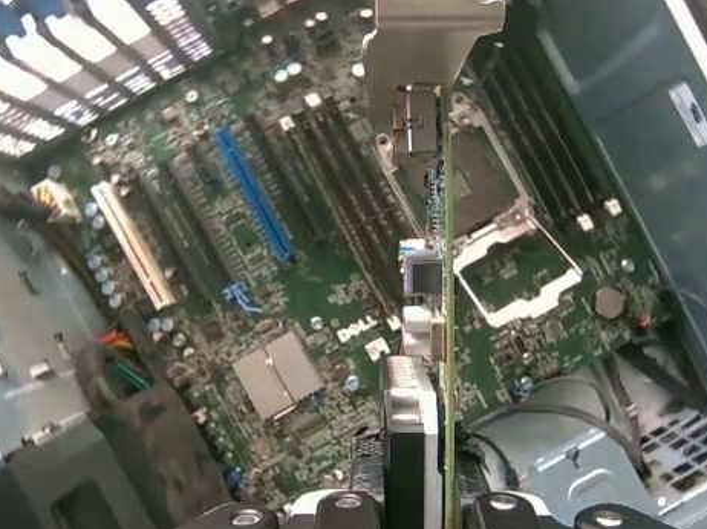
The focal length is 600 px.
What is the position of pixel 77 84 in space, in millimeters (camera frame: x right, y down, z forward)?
(-151, -98, 337)

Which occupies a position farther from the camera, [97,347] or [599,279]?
[599,279]

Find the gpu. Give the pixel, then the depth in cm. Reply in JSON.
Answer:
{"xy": [415, 413], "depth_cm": 12.5}

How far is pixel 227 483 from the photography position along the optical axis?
0.379m

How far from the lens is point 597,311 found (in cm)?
37.9

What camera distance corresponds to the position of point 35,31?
0.281 meters

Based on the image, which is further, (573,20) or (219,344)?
(219,344)

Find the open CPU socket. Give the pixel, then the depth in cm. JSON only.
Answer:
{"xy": [519, 259], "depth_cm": 38.5}

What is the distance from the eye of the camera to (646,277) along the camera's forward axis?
0.383 meters

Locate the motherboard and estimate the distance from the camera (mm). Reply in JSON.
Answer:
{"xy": [282, 298], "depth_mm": 389}

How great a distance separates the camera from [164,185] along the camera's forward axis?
0.391 m

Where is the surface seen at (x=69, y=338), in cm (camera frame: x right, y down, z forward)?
(-15.8, 4.2, 34.3)

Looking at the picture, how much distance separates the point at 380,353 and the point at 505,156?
5.93 inches

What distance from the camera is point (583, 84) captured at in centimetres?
36.5

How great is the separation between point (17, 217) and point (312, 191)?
16.7 cm

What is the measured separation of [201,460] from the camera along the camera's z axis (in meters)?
0.349

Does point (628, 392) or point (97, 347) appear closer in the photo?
point (97, 347)

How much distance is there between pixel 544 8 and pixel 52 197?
31.9 centimetres

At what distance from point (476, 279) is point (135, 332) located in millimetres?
215

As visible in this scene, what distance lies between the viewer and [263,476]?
39.0 cm
